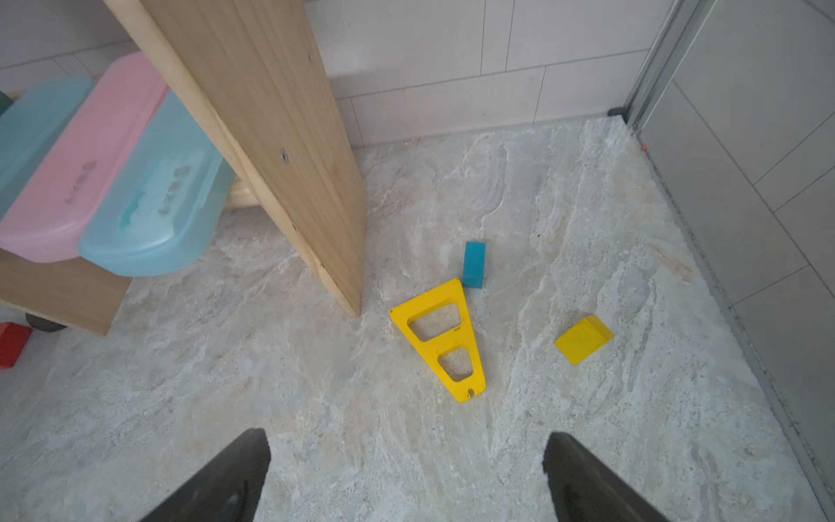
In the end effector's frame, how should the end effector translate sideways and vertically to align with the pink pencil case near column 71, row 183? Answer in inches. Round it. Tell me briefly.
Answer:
Move the gripper 9 inches left and 2 inches up.
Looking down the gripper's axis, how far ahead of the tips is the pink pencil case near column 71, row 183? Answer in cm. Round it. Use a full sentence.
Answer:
Along where the gripper points, the separation between its tips and the pink pencil case near column 71, row 183 is 14 centimeters.
